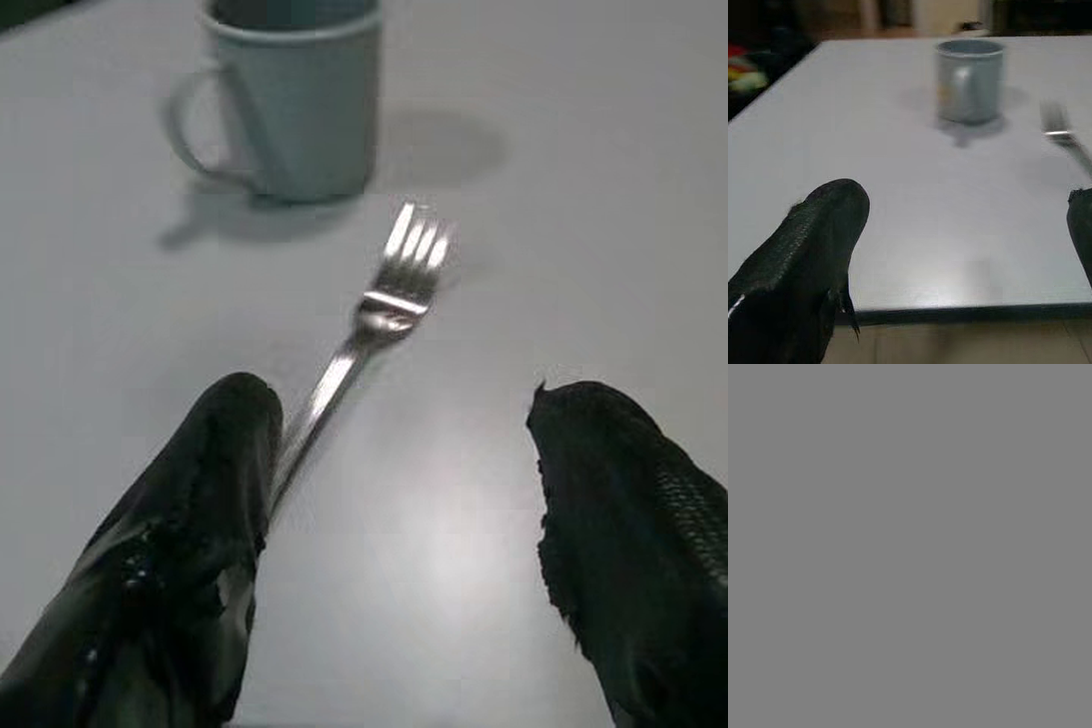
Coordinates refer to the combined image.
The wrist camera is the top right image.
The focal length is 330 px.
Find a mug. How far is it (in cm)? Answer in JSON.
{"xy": [970, 81], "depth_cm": 34.3}
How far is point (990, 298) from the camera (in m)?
0.194
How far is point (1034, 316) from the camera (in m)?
0.192
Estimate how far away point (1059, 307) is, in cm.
18.9
